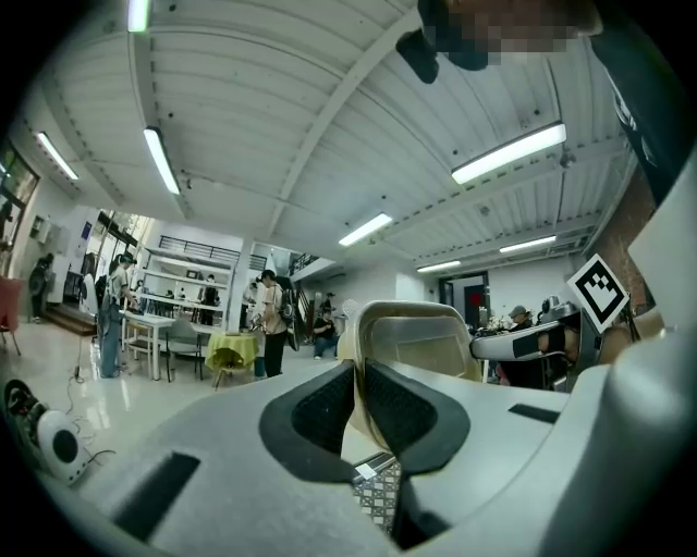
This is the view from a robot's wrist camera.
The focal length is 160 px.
Question: does the point at (248, 205) exceed 1.7 m in distance from the camera
Answer yes or no.
Answer: yes

Question: does the point at (492, 220) exceed 4 m in distance from the camera
Answer yes or no.
Answer: no

Question: does the point at (248, 348) exceed 0.8 m in distance from the camera
Answer yes or no.
Answer: yes

Question: does the point at (391, 139) exceed 3.2 m in distance from the camera
Answer yes or no.
Answer: no

Question: does the point at (451, 148) exceed 1 m in distance from the camera
Answer yes or no.
Answer: yes

Question: does the point at (306, 190) exceed 1 m in distance from the camera
Answer yes or no.
Answer: yes

Question: Find the distance between the point at (323, 343) and the camera.
Answer: I'd say 3.58 m.

Question: What distance separates the point at (391, 139) from the point at (248, 348)?
Answer: It's about 2.85 m.

